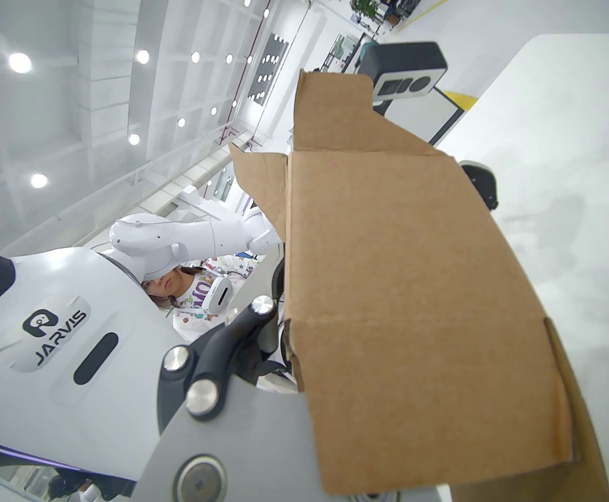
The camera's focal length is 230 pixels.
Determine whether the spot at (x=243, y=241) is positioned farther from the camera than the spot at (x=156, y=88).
No
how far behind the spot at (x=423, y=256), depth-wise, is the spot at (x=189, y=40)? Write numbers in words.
Four hundred twenty-three centimetres
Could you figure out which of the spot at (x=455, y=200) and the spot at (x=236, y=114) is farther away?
The spot at (x=236, y=114)
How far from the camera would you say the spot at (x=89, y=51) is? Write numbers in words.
Three hundred five centimetres
